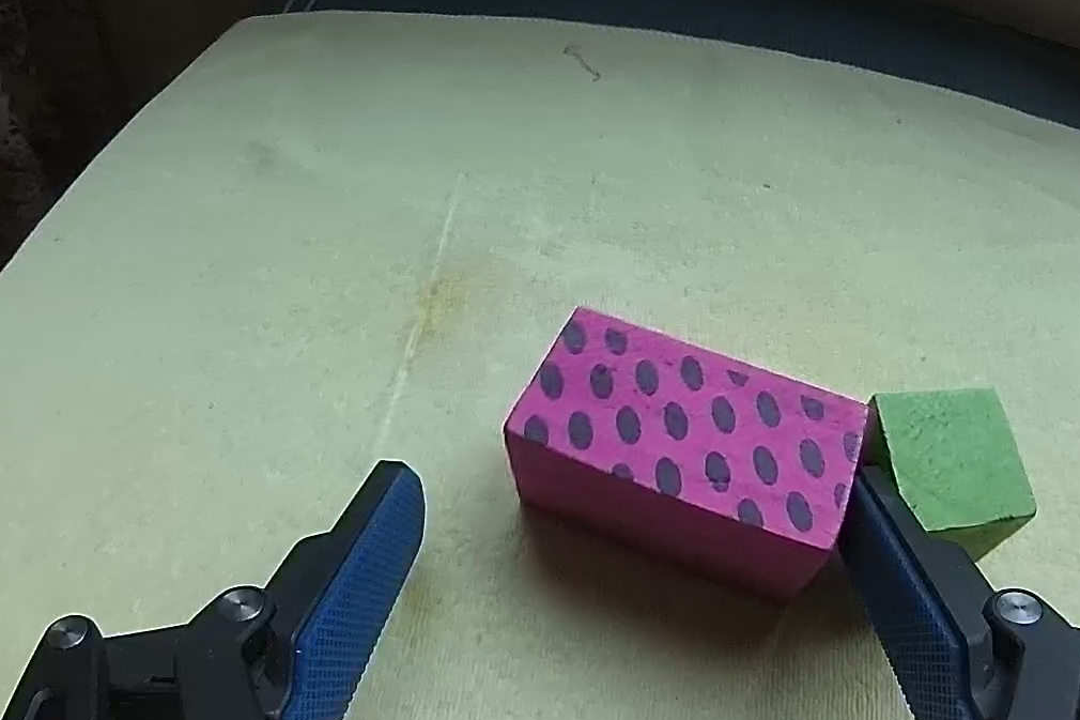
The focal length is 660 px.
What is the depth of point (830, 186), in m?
0.20
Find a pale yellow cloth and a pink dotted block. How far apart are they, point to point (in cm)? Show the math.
Pale yellow cloth: at (318, 267), depth: about 16.7 cm
Pink dotted block: at (722, 465), depth: about 10.2 cm
Offset across the image: about 10.6 cm
Depth offset = 16.7 - 10.2 = 6.5 cm
Total distance = sqrt(offset across the image^2 + depth offset^2) = sqrt(10.6^2 + 6.5^2) = 12.4 cm
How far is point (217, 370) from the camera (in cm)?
14.3
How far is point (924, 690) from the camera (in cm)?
7.1
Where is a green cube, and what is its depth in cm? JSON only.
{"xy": [947, 446], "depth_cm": 10.5}
